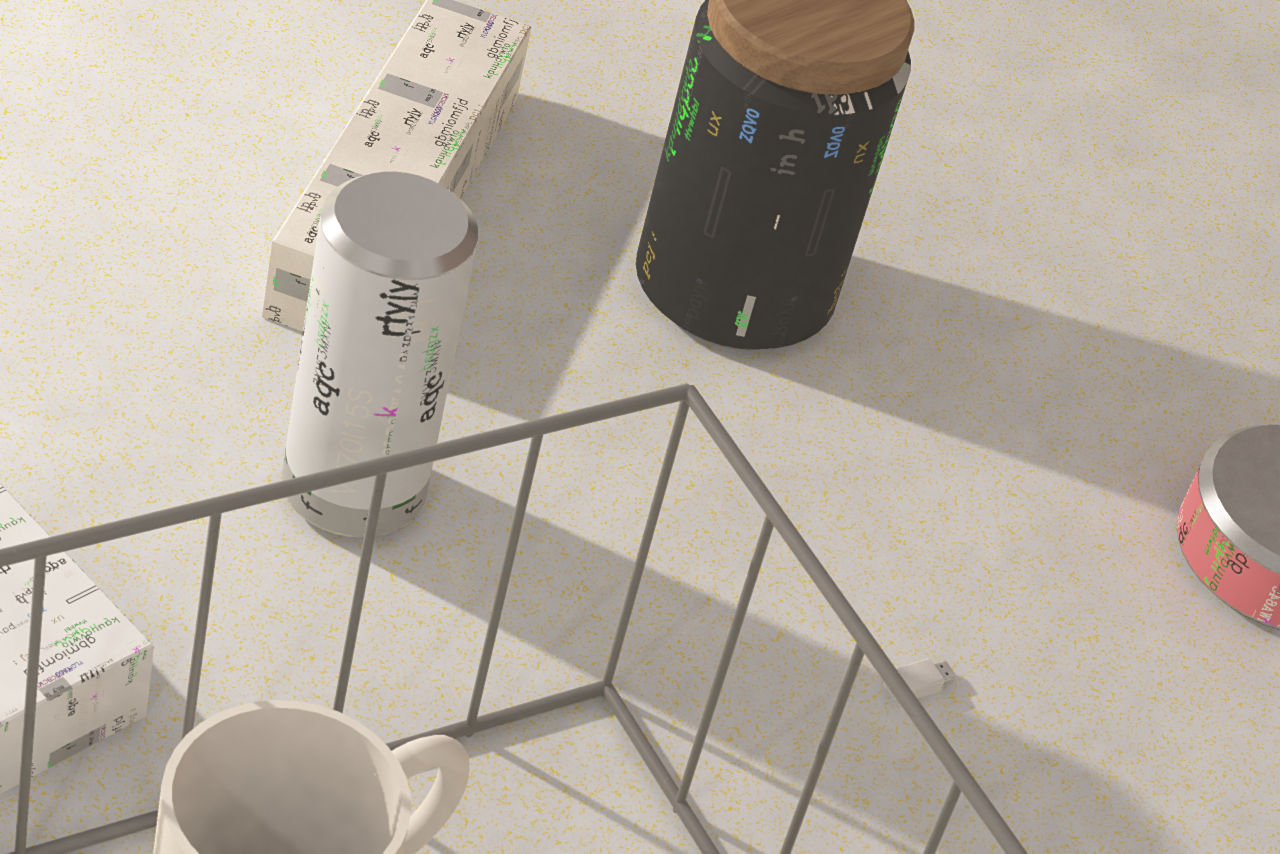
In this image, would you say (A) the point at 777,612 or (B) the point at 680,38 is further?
(B) the point at 680,38

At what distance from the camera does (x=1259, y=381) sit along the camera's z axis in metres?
1.212

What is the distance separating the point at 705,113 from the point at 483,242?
0.424 feet

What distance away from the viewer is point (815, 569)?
87.4 centimetres

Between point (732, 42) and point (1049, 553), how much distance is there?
0.229 meters

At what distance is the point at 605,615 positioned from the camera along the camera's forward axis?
1.050 meters

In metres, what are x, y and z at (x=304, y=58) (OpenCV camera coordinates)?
(-0.142, -0.157, 1.244)

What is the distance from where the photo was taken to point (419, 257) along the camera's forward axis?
965 millimetres

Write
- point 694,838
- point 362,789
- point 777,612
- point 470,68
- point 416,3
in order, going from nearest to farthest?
point 362,789
point 694,838
point 777,612
point 470,68
point 416,3

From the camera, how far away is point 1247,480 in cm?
111.4

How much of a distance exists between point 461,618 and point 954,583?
0.190 meters

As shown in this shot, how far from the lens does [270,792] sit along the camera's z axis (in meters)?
0.917

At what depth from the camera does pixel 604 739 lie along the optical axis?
3.310 ft

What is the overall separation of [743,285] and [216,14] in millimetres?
280

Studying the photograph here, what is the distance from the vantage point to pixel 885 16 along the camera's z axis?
43.01 inches

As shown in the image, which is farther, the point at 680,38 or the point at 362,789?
the point at 680,38

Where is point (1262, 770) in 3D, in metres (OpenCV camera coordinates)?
(0.225, 0.124, 1.057)
